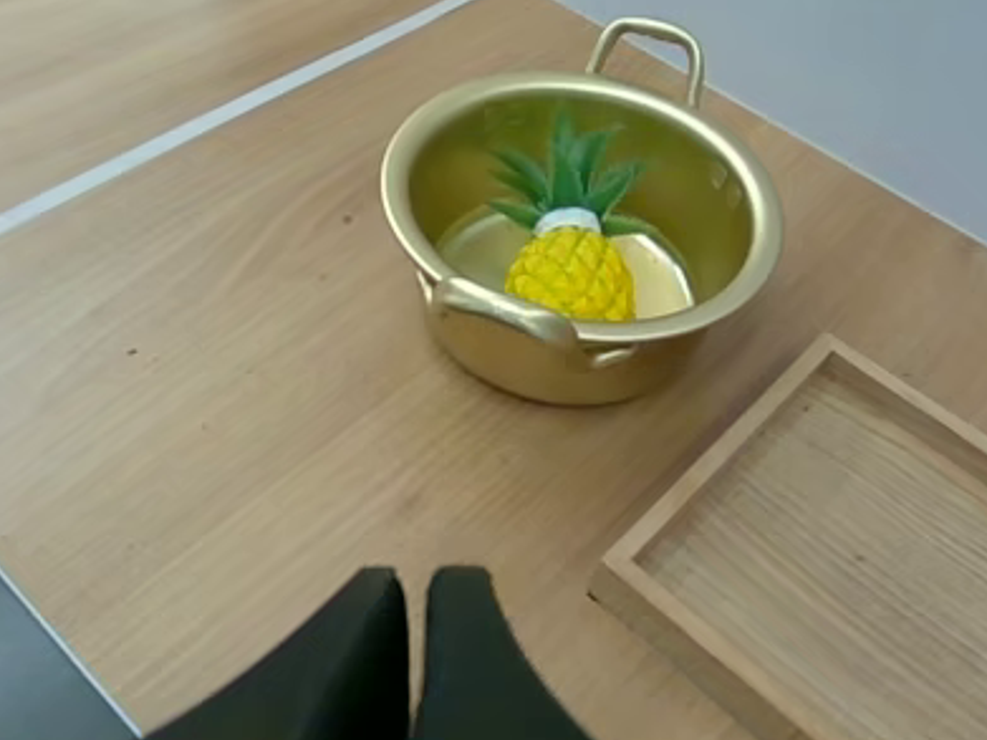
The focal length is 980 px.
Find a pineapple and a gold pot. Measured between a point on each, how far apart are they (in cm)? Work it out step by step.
Pineapple: at (571, 271), depth ≈ 38.8 cm
Gold pot: at (703, 193), depth ≈ 44.6 cm
Difference in the image plane ≈ 7.4 cm
Depth difference = 44.6 − 38.8 = 5.8 cm
Distance = √(difference in the image plane² + depth difference²) = √(7.4² + 5.8²) = 9.4 cm
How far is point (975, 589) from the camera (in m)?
0.37
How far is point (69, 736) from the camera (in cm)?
97.4
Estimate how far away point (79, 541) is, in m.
0.35
